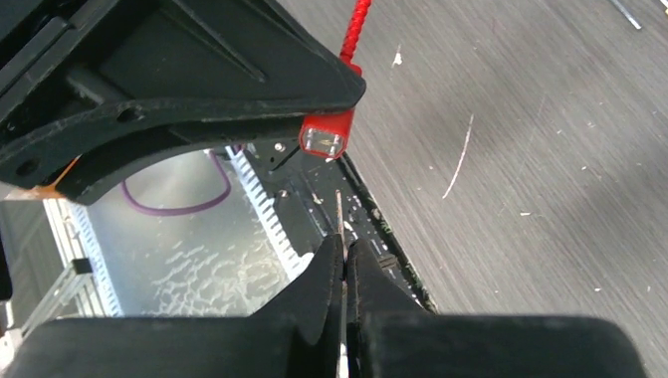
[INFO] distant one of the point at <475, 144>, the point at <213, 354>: The point at <475, 144>.
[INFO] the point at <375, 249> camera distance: 0.433 m.
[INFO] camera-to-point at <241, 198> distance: 0.536 m.
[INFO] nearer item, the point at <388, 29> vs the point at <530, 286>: The point at <530, 286>.
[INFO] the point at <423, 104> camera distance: 0.405 m.
